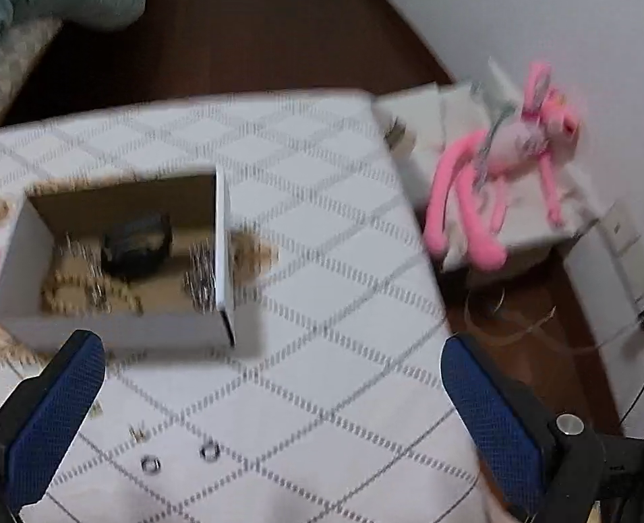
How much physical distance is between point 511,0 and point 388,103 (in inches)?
15.98

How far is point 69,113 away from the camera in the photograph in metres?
1.10

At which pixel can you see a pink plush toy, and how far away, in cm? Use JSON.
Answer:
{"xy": [498, 178], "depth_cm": 76.8}

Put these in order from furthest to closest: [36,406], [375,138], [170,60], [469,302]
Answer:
[170,60], [469,302], [375,138], [36,406]

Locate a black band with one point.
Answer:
[137, 249]

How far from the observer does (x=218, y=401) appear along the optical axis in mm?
283

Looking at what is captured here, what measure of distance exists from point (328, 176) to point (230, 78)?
39.53 inches

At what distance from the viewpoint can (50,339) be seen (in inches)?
10.30

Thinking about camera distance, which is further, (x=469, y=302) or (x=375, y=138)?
(x=469, y=302)

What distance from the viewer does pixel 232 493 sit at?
0.25m

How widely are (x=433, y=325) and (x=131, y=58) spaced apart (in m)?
1.47

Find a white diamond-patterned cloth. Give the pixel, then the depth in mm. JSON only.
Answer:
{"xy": [330, 299], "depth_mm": 334}

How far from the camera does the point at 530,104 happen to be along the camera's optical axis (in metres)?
0.69

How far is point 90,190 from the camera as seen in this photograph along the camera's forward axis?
0.970 feet

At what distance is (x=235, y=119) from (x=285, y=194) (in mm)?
129

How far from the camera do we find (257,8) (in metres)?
1.53

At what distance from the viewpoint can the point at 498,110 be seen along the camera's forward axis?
0.78 metres

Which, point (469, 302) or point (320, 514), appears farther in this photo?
point (469, 302)

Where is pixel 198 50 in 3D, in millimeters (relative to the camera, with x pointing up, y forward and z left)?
(757, 1314, 434)

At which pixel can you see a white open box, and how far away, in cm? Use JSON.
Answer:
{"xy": [114, 333], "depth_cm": 25.9}

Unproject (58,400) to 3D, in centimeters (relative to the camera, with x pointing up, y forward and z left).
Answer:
(-3.3, 7.5, 5.7)
